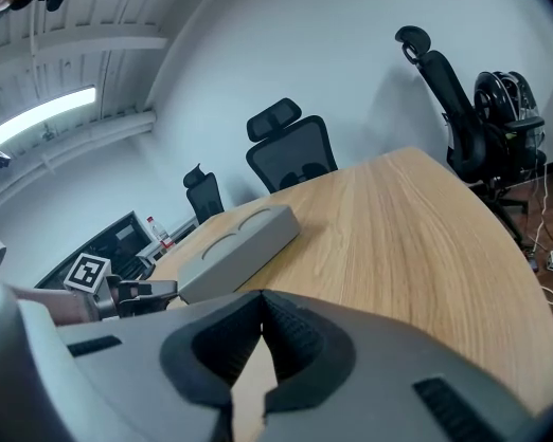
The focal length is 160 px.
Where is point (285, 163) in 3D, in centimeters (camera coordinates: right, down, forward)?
(5.8, -35.3, 94.7)

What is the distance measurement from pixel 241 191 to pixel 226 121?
2.679 ft

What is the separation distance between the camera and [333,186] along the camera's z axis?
46.0 cm

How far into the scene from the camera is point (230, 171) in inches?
69.76

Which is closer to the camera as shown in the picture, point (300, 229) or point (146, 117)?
point (300, 229)

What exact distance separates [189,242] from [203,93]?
1.60m

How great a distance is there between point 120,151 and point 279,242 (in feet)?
10.52

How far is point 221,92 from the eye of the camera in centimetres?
125.5

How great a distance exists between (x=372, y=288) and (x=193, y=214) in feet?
9.06

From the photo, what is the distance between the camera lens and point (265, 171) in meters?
0.98

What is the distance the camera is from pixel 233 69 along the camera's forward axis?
42.59 inches

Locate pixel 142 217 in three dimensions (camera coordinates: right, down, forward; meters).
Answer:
(-2.156, -0.042, 2.090)

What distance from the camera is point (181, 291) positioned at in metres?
0.21

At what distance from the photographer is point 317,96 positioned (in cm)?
103.2

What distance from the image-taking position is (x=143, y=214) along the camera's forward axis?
82.84 inches

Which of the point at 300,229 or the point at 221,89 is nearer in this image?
the point at 300,229

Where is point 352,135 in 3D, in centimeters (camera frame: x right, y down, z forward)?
(59.5, -64.8, 109.7)

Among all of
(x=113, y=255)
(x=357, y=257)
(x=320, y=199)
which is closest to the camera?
(x=357, y=257)

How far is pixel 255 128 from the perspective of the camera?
90.4cm

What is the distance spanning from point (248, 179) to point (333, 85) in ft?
3.97

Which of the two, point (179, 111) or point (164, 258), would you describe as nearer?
point (164, 258)

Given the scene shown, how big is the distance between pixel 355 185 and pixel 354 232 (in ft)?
0.64

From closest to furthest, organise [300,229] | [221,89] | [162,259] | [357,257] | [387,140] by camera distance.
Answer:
[357,257] → [300,229] → [162,259] → [387,140] → [221,89]
